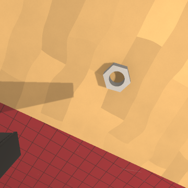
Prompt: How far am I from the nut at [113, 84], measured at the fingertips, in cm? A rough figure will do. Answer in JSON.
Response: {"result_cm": 12}

